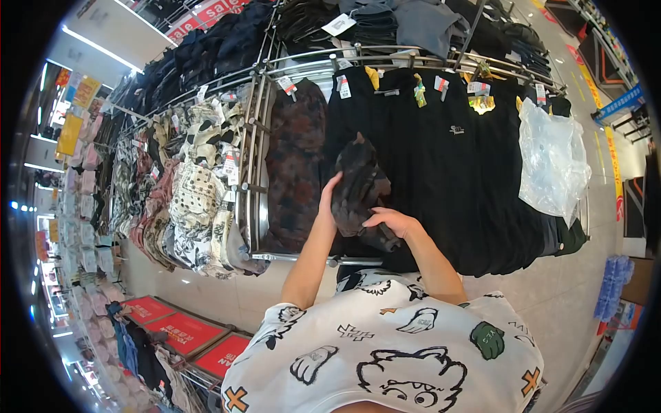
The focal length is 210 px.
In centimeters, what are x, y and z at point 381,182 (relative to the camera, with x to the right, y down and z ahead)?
(10.5, -4.8, 49.5)

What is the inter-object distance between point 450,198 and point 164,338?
2048 millimetres

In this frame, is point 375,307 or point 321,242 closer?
point 375,307

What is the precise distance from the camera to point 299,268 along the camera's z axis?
460mm

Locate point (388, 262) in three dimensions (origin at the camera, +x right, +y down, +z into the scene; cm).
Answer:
(14.7, 17.3, 58.1)

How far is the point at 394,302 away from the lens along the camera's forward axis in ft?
1.36

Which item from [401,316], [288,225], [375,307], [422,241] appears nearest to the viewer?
[401,316]

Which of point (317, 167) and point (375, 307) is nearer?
point (375, 307)

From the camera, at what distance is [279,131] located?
76.8 centimetres

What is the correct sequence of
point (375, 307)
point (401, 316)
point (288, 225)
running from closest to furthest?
1. point (401, 316)
2. point (375, 307)
3. point (288, 225)

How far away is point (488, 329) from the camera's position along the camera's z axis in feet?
0.66

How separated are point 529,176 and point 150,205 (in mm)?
1649

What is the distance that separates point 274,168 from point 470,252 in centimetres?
73.9

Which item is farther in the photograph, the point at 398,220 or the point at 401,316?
the point at 398,220

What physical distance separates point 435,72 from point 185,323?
97.24 inches

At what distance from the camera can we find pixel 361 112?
2.328 feet

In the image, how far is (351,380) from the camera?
6.80 inches

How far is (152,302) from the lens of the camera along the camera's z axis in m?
1.52

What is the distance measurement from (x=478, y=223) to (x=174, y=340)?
2.04 metres

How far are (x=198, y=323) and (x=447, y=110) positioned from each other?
233.7 cm

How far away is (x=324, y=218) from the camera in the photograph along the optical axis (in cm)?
49.6

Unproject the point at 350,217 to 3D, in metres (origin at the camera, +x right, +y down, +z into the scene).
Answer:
(0.028, 0.033, 0.460)

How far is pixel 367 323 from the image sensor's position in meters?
0.34
